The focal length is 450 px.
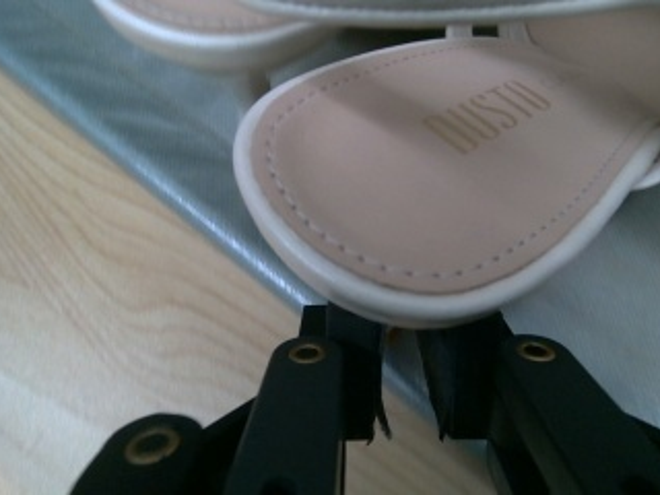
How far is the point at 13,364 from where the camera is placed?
0.444 feet

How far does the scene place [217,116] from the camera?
0.16m

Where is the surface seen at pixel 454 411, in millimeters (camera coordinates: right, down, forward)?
(21, 28, 74)

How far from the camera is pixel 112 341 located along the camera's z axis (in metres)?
0.14

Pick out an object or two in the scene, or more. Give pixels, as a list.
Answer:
- pale leather sandal (456, 163)

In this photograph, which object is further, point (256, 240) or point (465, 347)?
point (256, 240)

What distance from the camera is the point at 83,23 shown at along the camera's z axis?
0.18m

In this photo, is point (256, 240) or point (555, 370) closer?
point (555, 370)

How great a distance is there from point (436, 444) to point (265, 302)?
6.3cm

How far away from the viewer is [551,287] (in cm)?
13.2

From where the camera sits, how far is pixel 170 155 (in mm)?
155

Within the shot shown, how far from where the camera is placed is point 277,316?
0.444ft

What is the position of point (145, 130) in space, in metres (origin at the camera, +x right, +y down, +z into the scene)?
(-0.064, -0.040, 0.158)

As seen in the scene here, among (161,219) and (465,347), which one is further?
(161,219)

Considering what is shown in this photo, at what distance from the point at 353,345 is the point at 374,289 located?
0.042 feet

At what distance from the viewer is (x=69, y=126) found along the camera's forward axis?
0.540 ft

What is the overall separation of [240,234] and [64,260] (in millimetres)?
56

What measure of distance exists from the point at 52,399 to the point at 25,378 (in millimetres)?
11
